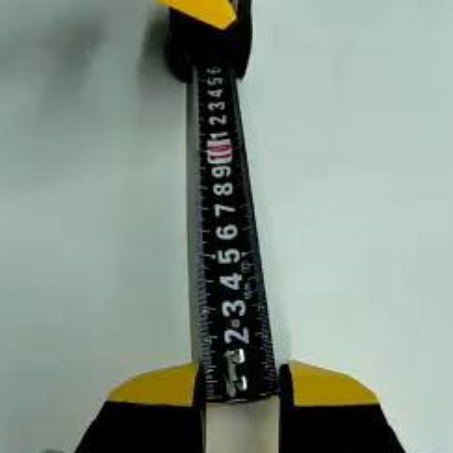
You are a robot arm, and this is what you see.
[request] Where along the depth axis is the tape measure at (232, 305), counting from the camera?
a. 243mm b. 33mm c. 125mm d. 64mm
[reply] c
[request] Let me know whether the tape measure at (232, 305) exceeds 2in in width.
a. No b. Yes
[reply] a
